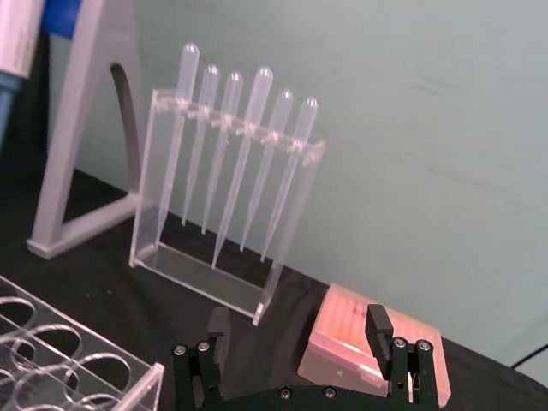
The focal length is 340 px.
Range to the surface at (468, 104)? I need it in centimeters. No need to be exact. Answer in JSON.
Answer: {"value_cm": 55}
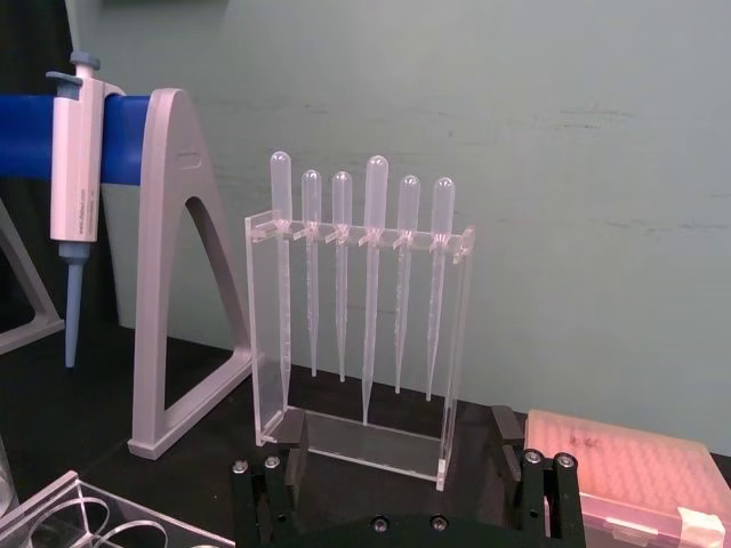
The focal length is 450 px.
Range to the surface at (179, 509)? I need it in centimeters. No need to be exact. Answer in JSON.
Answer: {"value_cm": 31}
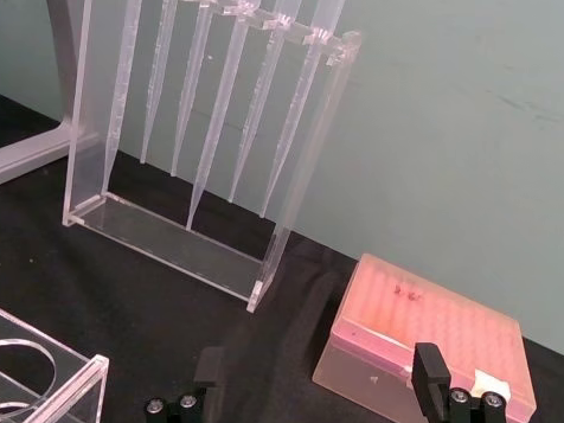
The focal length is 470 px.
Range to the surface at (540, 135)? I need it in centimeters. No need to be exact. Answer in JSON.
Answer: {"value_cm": 57}
